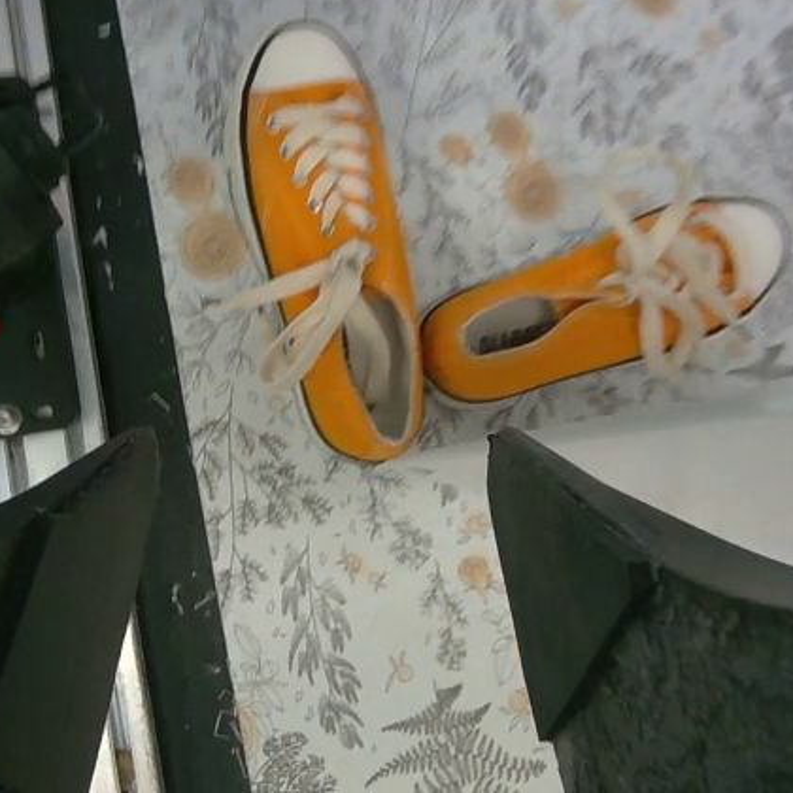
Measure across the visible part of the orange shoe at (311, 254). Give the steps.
Real span ≈ 23.5 cm
Edges: (274, 30), (345, 456)
Span in the image = √((345 − 274)² + (456 − 30)²) = 432 px
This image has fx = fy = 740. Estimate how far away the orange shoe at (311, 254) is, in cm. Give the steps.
Distance = focal length × real span ÷ span in the image = 740 × 23.5 ÷ 432 = 40.3 cm
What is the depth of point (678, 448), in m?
0.444
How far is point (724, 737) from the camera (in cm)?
6.3
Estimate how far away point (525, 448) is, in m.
0.123
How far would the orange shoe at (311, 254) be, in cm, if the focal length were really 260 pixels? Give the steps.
Distance = focal length × real span ÷ span in the image = 260 × 23.5 ÷ 432 = 14.1 cm
